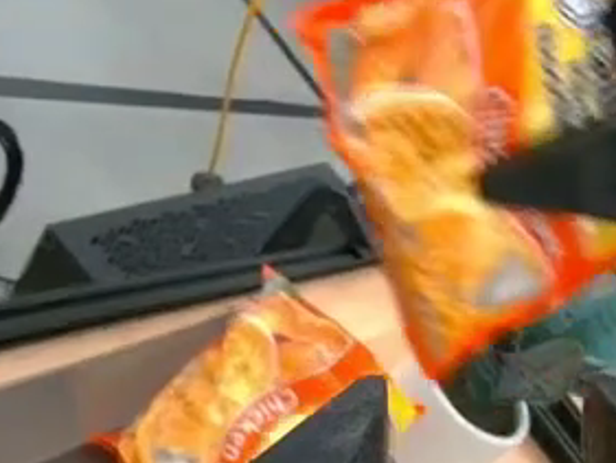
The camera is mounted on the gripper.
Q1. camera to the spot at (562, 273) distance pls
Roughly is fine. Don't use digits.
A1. twenty-five centimetres

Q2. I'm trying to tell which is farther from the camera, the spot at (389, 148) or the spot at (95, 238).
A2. the spot at (95, 238)

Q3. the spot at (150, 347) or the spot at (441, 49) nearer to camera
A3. the spot at (441, 49)

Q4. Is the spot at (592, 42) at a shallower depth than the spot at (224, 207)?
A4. yes

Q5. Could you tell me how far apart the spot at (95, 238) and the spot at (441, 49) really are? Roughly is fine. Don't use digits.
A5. seventy-three centimetres

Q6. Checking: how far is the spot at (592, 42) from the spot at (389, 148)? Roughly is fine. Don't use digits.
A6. eight centimetres

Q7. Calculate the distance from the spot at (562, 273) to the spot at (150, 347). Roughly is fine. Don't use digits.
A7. twenty centimetres

